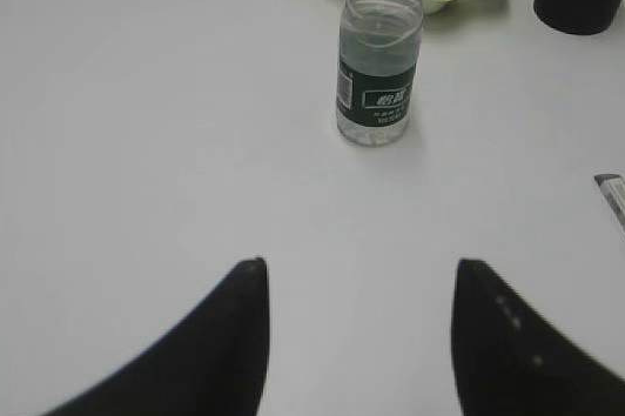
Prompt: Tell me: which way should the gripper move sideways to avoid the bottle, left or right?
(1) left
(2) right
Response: (1) left

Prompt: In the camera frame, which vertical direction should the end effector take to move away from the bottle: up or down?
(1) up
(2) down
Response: (2) down

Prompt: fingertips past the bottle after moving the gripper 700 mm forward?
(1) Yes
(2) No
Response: (1) Yes

